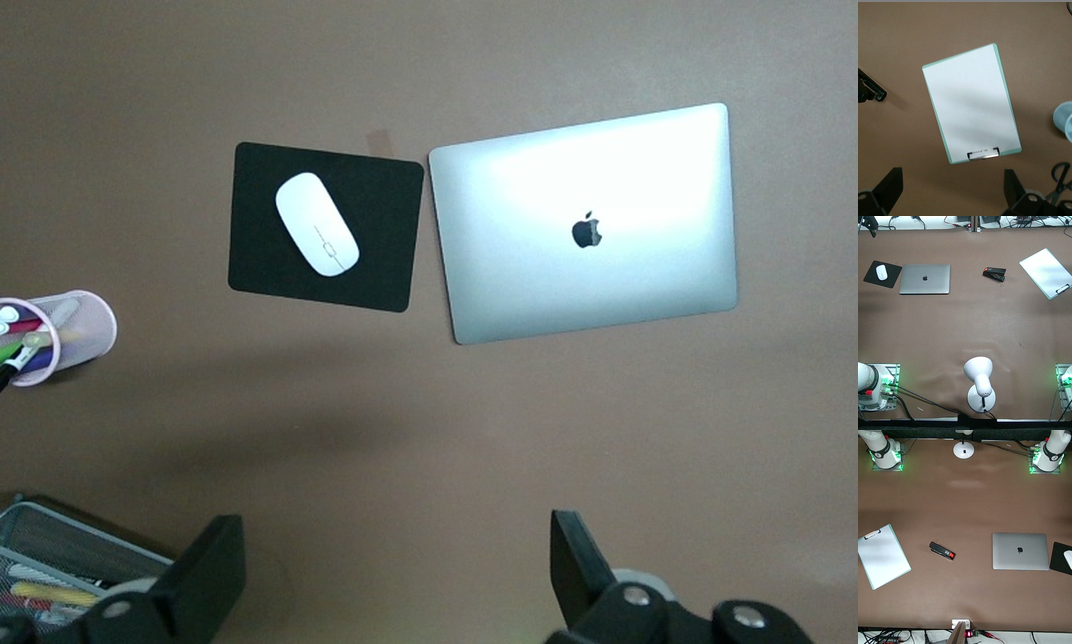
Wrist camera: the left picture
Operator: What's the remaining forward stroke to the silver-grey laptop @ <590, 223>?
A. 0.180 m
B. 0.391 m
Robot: B
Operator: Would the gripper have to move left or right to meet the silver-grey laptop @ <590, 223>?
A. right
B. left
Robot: A
